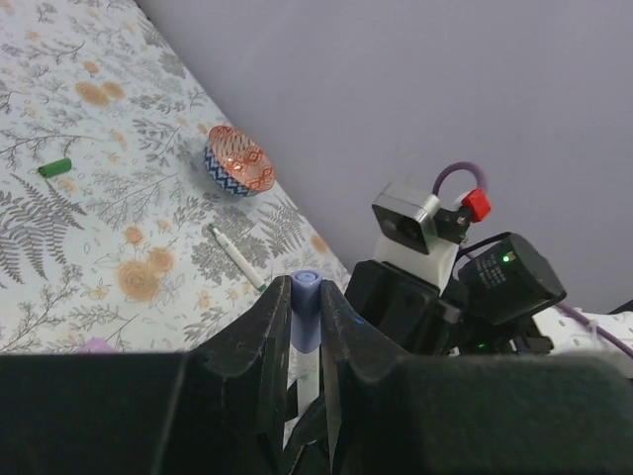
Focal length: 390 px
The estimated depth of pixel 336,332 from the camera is 0.092 metres.
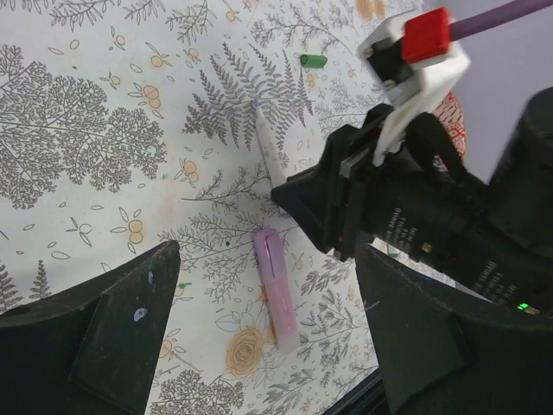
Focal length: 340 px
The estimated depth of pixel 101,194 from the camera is 0.218 metres.
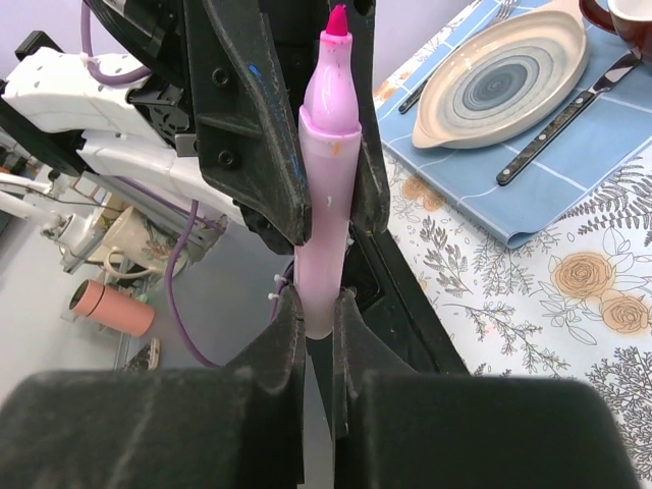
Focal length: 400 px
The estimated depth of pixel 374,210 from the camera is 0.106 metres.
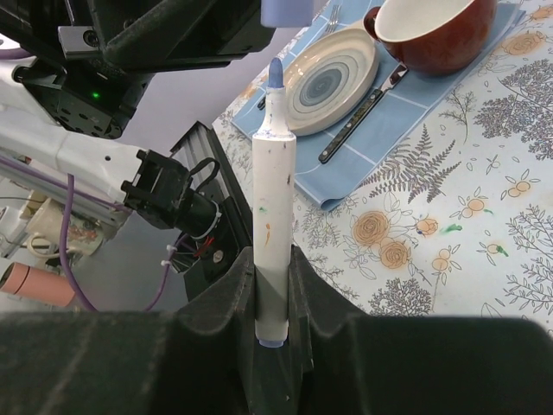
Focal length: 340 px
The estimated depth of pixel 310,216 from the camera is 0.410 metres.
